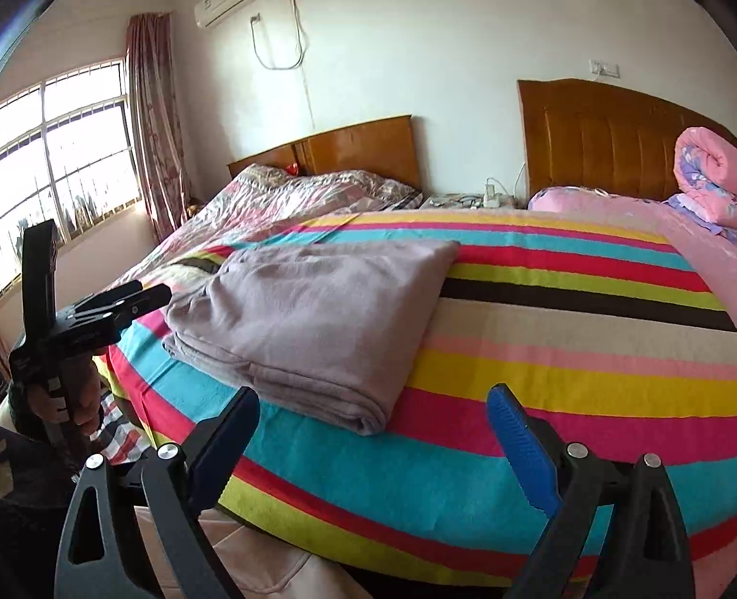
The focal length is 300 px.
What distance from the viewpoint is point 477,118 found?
130.7cm

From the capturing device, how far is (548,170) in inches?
46.04

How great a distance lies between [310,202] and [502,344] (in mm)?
1418

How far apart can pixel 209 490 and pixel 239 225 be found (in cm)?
177.0

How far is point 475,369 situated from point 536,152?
1443mm

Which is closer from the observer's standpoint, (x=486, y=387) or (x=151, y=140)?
(x=486, y=387)

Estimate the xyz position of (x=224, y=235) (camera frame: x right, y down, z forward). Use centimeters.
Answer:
(-80.2, -35.9, 150.0)

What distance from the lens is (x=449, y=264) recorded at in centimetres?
34.7

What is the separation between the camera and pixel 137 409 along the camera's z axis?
0.945ft

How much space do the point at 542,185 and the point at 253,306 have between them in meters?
1.46

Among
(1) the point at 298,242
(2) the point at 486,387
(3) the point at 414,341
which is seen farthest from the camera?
(1) the point at 298,242

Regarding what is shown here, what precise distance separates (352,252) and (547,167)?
52.56 inches

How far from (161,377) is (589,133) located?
67.95 inches

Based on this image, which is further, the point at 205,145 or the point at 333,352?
the point at 205,145

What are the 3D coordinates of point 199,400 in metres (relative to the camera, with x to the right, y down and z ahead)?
(-0.172, 0.100, 0.253)

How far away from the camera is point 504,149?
1337 mm

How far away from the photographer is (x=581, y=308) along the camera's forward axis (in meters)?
0.25

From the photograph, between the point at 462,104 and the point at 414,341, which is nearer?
the point at 414,341

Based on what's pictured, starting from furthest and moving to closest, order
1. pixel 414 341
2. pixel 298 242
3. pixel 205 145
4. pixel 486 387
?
pixel 205 145
pixel 298 242
pixel 414 341
pixel 486 387

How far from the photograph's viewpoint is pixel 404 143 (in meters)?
1.51

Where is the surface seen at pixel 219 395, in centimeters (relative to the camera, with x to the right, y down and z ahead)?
(-14.7, 9.3, 25.6)

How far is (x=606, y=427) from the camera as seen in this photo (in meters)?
0.14

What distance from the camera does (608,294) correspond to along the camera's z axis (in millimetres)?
261
